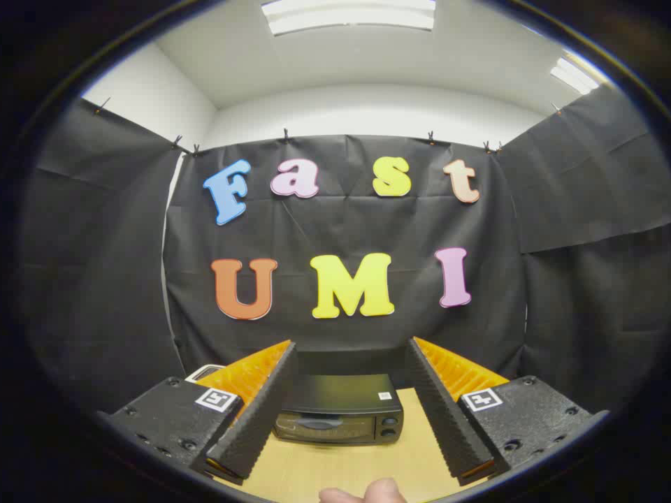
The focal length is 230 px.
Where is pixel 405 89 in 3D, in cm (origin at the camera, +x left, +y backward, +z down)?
(-54.9, -136.2, -161.3)

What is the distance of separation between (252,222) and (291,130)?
90.2 centimetres

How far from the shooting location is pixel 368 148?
3.431 feet

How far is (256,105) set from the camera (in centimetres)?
148.0

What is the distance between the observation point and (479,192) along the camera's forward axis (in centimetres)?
96.5

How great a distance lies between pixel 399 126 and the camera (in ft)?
4.116

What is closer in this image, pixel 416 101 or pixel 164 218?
pixel 164 218

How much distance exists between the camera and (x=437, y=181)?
0.995 meters

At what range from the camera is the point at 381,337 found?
851mm

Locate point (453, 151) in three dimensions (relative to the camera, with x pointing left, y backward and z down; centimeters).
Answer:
(-65.5, -103.4, -66.1)

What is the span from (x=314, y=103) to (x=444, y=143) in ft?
3.557

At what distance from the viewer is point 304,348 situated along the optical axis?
2.754 feet

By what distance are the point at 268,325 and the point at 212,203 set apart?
712mm

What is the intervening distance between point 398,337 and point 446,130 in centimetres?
153.9

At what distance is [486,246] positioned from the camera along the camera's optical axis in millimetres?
907

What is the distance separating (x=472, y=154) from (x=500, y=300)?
37.48 inches

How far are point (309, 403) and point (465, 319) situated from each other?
783 millimetres

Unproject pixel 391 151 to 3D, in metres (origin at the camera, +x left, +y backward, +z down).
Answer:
(-0.284, -1.046, -0.607)

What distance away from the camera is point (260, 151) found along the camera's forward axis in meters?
1.046

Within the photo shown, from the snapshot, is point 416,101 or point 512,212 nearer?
point 512,212

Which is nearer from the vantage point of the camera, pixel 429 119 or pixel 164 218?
pixel 164 218
